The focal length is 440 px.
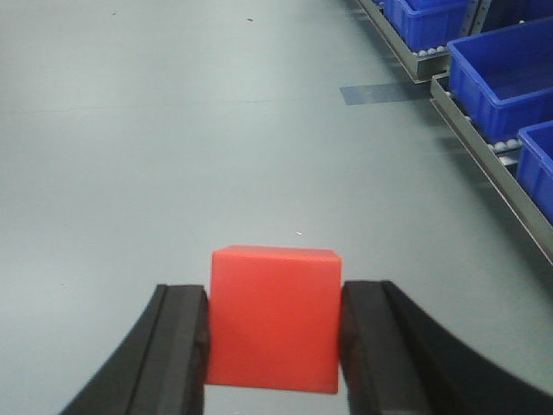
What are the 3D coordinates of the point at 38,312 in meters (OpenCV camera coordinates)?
(-0.699, 0.309, 1.319)

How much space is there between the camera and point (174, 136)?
1654 millimetres

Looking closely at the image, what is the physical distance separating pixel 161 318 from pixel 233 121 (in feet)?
5.299

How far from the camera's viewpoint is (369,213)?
1.314 metres

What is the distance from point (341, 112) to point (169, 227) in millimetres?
760

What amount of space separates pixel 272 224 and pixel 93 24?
5.377 feet

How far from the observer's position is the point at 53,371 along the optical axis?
116.1 centimetres

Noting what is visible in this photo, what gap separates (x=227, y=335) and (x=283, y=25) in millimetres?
2285

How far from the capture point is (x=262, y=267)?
0.382 ft

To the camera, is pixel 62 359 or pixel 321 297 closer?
pixel 321 297

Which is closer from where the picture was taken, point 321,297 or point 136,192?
point 321,297

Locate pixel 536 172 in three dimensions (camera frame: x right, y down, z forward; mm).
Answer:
(740, -100, 1282)

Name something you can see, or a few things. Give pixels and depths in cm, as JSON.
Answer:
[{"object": "red block", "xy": [274, 319], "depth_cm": 11.6}]

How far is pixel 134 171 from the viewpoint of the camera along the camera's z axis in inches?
60.17

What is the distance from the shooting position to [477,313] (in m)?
1.249

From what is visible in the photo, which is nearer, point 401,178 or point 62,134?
point 401,178

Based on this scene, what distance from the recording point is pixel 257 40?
2.104 m

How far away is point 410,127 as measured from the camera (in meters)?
1.667
